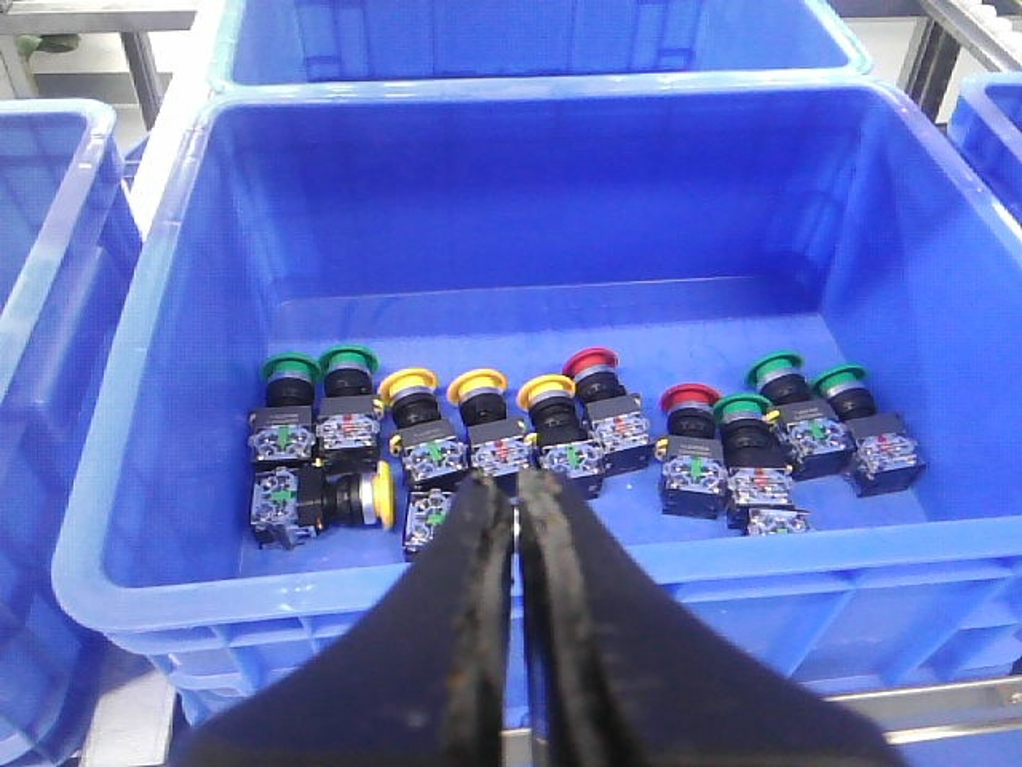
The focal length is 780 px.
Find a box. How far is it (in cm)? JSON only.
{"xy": [281, 40], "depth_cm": 64.9}
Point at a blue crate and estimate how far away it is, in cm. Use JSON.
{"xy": [69, 238], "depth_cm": 37.7}
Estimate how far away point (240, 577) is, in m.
0.427
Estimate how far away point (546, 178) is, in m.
0.520
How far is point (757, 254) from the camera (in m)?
0.593
